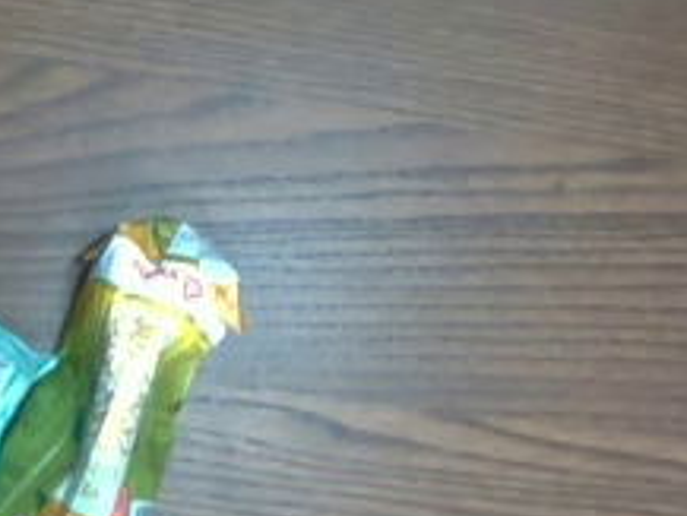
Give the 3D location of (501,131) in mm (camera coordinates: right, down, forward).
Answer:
(66, -55, 455)

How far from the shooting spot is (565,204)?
1.504ft

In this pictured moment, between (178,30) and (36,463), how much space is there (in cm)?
18.4

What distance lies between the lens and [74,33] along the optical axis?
0.404 metres

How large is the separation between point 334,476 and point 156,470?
0.257 ft

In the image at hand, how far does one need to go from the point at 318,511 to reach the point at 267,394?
0.049 metres

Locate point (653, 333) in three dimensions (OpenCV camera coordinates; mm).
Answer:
(130, 32, 462)

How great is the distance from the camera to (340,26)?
439 millimetres

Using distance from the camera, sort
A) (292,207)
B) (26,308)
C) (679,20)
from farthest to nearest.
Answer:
(679,20)
(292,207)
(26,308)

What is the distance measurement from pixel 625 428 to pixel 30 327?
9.79 inches

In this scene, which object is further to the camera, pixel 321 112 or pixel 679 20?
pixel 679 20

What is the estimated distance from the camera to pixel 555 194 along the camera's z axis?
458 mm

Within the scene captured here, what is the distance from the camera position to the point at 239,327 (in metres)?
0.404

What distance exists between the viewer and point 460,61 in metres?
0.454

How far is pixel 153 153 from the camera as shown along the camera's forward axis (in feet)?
1.332

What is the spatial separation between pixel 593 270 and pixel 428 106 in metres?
0.099

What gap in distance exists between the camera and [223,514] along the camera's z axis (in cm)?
39.4

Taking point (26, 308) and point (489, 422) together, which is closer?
point (26, 308)

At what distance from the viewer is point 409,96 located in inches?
17.49

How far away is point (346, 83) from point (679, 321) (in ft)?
0.577

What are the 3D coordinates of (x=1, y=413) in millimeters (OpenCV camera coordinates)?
(-120, 54, 349)

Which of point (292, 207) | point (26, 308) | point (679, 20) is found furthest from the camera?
point (679, 20)
